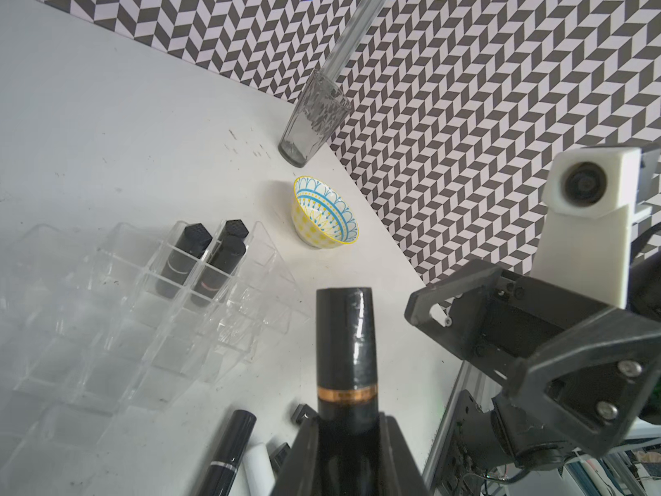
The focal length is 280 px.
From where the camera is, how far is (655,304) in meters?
0.17

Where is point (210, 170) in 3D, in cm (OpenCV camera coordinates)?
(-16.9, -10.1, 41.1)

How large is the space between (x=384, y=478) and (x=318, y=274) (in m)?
0.36

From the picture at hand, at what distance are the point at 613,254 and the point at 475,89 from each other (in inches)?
22.18

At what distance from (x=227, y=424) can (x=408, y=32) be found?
0.76 meters

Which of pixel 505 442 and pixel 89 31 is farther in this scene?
pixel 89 31

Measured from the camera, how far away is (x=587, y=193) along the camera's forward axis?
14.7cm

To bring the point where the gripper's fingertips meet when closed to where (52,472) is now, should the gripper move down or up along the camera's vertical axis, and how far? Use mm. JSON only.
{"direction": "down", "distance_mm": 66}

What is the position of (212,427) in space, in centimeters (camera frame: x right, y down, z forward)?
(-9.6, 13.8, 22.1)

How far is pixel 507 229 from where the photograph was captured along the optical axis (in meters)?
0.60

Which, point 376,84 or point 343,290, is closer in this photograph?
point 343,290

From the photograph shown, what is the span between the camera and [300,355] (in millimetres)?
318

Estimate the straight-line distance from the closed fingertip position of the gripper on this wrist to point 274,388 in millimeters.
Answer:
207

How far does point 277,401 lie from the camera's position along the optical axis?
0.878 feet

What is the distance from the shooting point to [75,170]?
0.933 ft

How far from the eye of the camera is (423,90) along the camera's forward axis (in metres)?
0.64

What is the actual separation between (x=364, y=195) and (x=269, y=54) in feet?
1.20

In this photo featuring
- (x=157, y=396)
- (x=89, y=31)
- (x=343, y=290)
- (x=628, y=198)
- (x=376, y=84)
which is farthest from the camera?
(x=376, y=84)

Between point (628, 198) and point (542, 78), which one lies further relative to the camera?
point (542, 78)

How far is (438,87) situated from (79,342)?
2.340 feet

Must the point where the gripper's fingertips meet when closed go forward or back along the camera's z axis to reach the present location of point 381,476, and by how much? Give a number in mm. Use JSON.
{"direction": "back", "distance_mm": 18}

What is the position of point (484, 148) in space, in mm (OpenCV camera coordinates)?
(330, -198, 596)

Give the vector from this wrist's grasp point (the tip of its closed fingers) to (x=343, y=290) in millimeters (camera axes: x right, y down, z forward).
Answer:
(1, -43, 3)

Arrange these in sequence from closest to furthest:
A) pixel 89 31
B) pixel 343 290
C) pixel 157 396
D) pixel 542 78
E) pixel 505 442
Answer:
pixel 343 290
pixel 157 396
pixel 505 442
pixel 89 31
pixel 542 78

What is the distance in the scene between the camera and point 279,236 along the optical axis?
0.42 meters

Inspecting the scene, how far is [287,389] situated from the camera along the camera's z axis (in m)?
0.28

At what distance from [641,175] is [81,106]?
49.5 centimetres
